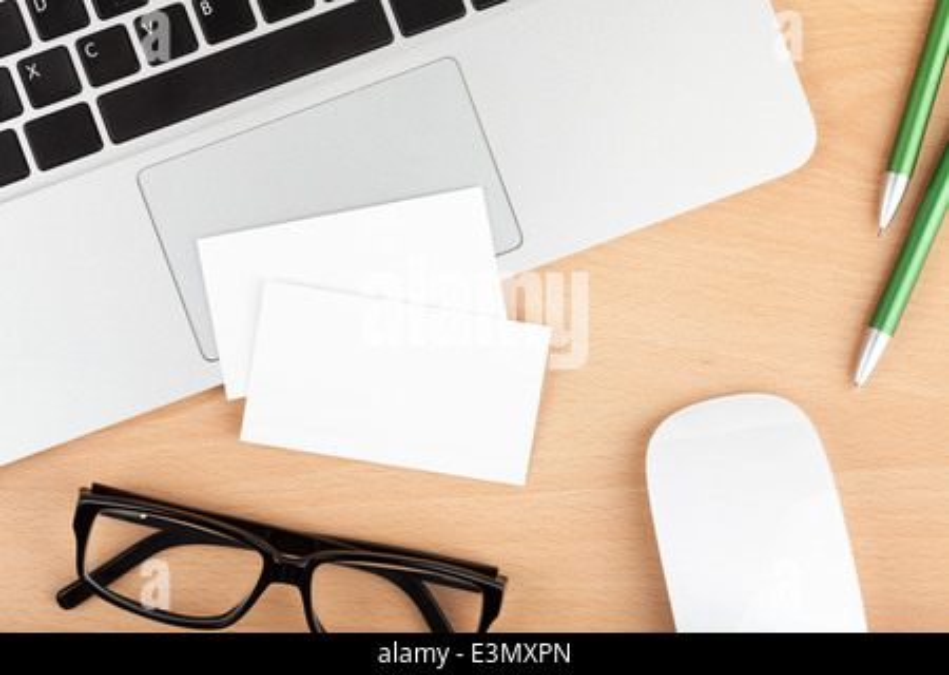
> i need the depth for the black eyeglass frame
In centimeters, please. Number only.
39.3
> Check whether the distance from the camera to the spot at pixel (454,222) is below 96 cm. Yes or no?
yes
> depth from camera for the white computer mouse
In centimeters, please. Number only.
37.2
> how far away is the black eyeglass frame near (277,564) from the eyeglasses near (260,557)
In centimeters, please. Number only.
1.3
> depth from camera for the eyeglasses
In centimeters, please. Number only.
40.4
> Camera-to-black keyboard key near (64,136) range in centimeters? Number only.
38.3
